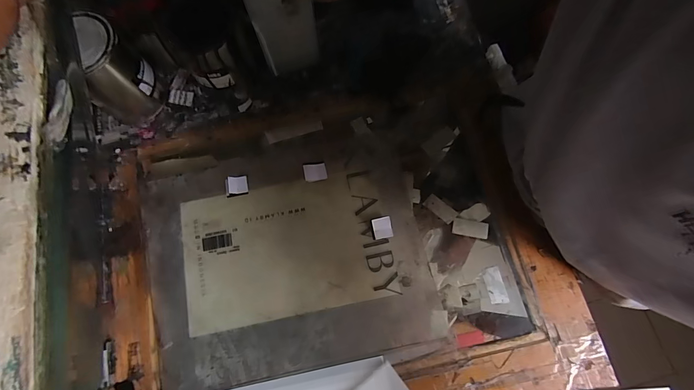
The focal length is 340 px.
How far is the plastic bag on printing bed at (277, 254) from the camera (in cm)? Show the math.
Endpoints: (185, 283), (390, 241)
Real size: about 33.3 cm
Apparent size = sqrt((390 - 185)^2 + (283 - 241)^2) = 209 px
Distance = focal length * real size / apparent size = 340 * 33.3 / 209 = 54.2 cm
